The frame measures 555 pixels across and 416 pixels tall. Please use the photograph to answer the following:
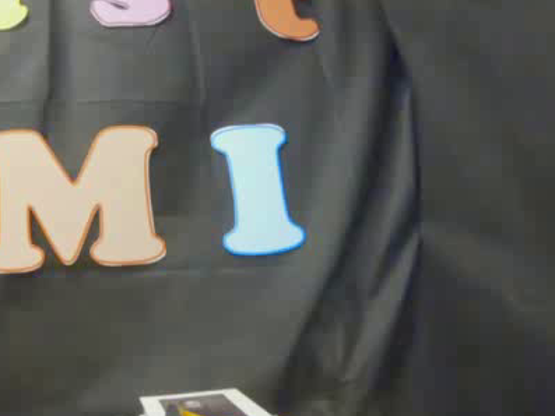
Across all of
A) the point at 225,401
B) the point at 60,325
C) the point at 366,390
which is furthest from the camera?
the point at 366,390

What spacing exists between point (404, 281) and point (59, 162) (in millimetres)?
751

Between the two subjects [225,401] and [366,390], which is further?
[366,390]

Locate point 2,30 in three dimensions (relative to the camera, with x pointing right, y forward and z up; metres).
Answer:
(-0.552, 0.809, 0.474)

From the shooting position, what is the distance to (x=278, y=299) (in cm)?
88.9

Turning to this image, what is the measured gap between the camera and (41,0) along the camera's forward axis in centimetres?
85.0

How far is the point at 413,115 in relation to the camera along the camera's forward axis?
1022 mm

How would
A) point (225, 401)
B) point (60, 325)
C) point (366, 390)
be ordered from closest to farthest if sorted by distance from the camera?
point (225, 401) → point (60, 325) → point (366, 390)

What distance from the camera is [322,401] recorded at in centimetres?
88.1

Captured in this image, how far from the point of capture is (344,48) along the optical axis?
1043mm

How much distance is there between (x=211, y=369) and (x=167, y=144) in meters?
0.510

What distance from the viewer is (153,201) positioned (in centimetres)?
85.5

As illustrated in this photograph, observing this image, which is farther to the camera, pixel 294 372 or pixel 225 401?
pixel 294 372

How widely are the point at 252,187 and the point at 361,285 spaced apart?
1.037 feet

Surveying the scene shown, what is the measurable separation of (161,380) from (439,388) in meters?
0.567

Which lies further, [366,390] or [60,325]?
[366,390]

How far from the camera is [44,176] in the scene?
2.583 ft

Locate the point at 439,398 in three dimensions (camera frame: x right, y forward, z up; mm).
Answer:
(372, 815, -399)

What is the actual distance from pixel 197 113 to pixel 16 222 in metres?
0.445

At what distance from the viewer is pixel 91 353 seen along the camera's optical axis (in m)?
0.764

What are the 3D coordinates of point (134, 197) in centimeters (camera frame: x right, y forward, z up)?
(-27.0, 84.3, 2.4)

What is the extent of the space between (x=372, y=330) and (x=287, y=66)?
657mm

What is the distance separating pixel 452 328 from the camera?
84.2 centimetres
